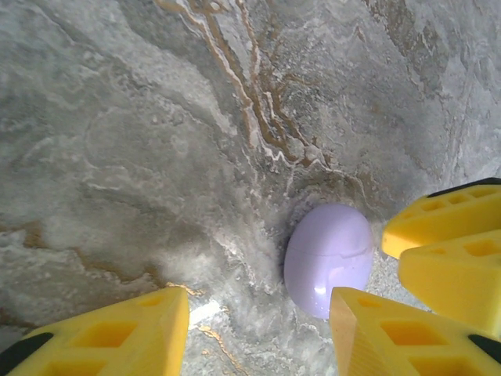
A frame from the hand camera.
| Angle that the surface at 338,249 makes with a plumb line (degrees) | 76 |
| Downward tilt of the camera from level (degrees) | 49 |
